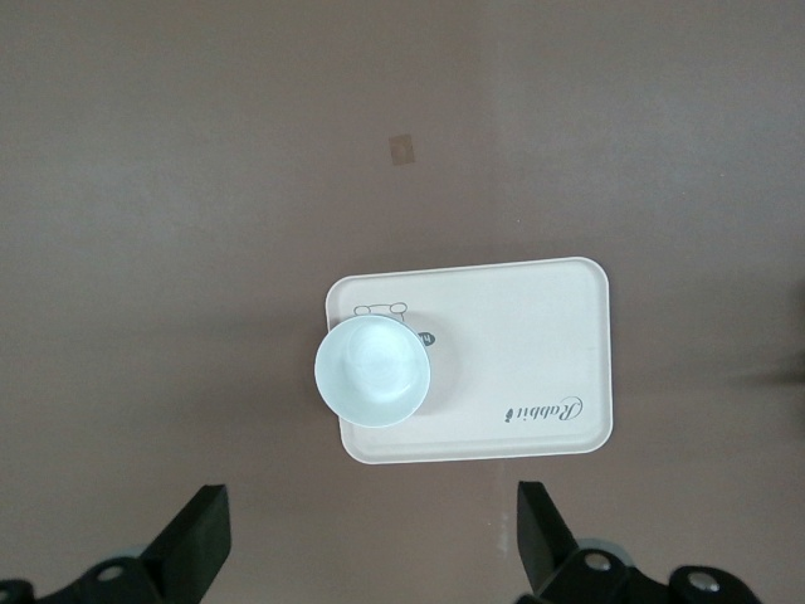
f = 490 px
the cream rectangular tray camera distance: 21.0 inches.
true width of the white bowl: 4.7 inches.
